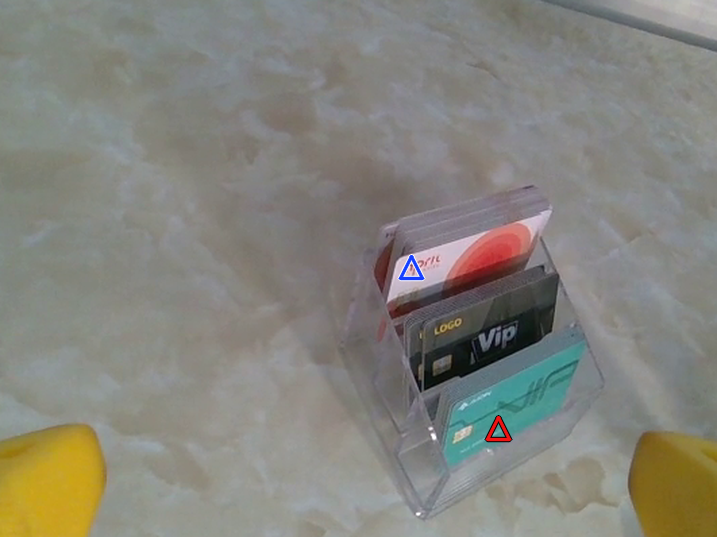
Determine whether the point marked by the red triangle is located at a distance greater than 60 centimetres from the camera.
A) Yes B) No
B
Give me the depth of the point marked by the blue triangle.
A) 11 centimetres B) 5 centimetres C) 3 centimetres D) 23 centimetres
D
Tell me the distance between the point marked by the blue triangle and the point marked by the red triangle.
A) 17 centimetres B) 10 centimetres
B
